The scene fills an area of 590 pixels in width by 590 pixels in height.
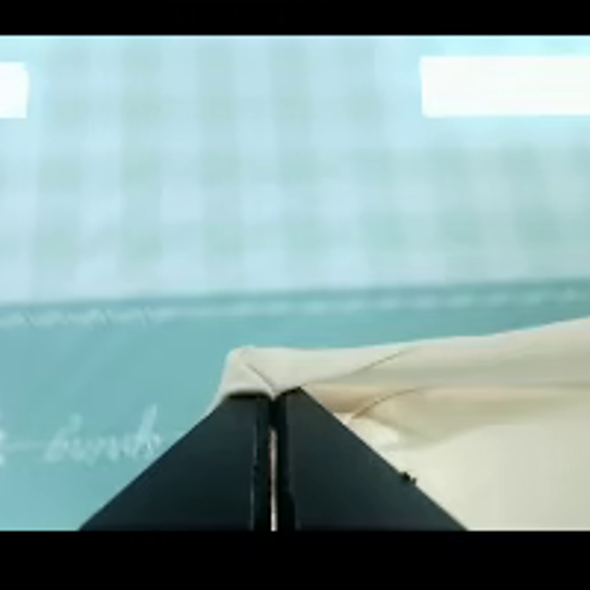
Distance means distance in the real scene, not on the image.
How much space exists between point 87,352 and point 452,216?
0.37m

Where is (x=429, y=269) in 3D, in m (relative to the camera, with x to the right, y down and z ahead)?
(0.127, -0.024, 0.674)

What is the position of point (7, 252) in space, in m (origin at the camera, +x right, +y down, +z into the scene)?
(-0.265, -0.040, 0.649)

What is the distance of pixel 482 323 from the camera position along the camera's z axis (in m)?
0.66

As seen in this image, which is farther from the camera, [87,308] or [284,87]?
[284,87]

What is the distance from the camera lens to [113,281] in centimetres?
64.5

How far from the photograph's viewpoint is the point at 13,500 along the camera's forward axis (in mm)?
572

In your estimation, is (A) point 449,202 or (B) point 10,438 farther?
(A) point 449,202

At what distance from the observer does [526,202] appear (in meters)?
0.71

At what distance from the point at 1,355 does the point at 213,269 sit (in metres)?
0.20

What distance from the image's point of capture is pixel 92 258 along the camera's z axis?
0.65 metres

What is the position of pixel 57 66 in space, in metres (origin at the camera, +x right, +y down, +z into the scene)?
(-0.244, -0.235, 0.723)

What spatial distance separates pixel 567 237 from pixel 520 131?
0.416 feet

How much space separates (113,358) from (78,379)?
35 mm

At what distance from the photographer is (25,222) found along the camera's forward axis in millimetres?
661

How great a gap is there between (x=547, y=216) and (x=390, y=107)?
0.19 m

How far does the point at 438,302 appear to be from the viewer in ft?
2.17

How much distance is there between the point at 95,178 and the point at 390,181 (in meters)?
0.29

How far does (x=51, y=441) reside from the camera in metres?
0.59

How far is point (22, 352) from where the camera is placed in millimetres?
615

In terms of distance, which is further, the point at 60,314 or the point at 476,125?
the point at 476,125
